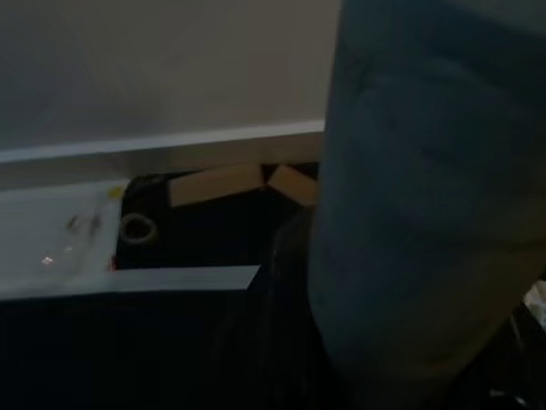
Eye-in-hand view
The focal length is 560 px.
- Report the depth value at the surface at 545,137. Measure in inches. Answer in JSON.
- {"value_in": 1.9}
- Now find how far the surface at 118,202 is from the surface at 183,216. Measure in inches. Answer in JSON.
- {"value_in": 3.5}
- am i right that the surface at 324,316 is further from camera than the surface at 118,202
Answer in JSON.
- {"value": false}
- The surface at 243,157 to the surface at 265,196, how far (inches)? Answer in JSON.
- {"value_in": 2.1}
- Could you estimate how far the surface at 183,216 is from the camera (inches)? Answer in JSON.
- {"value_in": 27.7}
